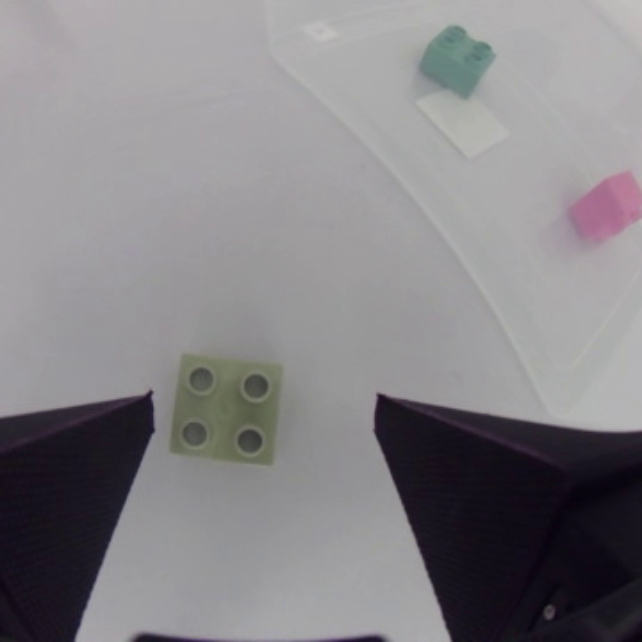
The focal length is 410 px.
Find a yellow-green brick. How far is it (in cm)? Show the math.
Position in the image: (229, 409)
Endpoints: (176, 404), (277, 415)
Size in the image = sqrt((277 - 176)^2 + (415 - 404)^2) = 102 px
True size ≈ 3.0 cm
Distance = focal length * true size / size in the image = 410 * 3.0 / 102 = 12.1 cm
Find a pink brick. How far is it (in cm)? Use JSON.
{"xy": [607, 207], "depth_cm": 13.5}
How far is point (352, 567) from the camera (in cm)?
11.9
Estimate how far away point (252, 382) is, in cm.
11.7
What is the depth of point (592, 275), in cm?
15.2
